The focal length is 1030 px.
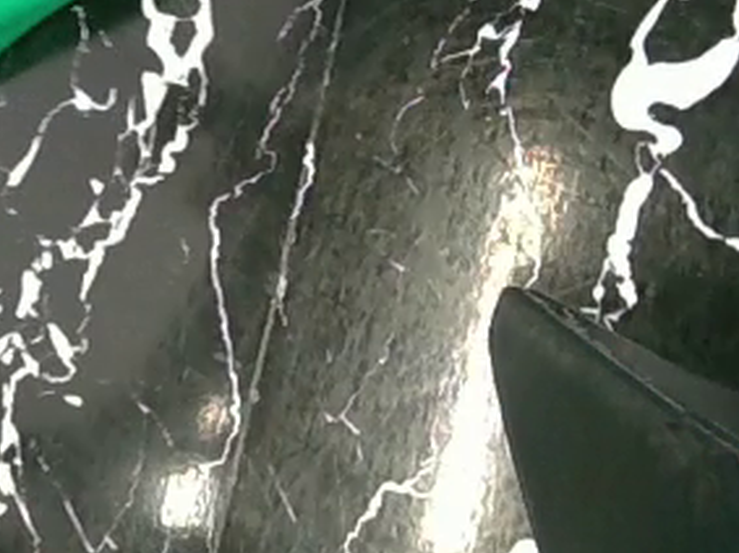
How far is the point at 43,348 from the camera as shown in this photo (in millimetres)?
295

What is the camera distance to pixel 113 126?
278 millimetres

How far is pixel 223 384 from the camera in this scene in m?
0.262

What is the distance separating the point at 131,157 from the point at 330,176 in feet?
0.211

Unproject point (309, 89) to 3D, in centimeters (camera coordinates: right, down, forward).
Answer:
(-1.5, -4.5, 24.6)

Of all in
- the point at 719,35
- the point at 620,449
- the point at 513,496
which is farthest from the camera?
the point at 513,496

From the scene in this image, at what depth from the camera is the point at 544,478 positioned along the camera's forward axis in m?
0.137

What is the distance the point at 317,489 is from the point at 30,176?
128 mm

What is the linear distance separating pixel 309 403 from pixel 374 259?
39 mm

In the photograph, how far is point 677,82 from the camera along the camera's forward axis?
205mm

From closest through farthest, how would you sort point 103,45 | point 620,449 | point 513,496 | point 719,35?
point 620,449 < point 719,35 < point 513,496 < point 103,45

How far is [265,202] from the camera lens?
254 millimetres

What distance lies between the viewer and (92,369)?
11.22 inches

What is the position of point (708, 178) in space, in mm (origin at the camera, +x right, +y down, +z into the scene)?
(63, -19, 204)

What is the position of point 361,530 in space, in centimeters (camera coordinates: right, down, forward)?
(-0.3, 5.8, 24.4)

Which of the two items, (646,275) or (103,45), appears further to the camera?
(103,45)

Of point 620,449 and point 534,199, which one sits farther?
point 534,199

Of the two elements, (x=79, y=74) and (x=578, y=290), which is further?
(x=79, y=74)

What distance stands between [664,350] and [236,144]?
11.2cm

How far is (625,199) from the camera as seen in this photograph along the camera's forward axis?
0.211m

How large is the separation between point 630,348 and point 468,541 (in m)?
0.116

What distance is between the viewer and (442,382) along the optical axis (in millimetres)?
232

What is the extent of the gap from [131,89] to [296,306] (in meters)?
0.079
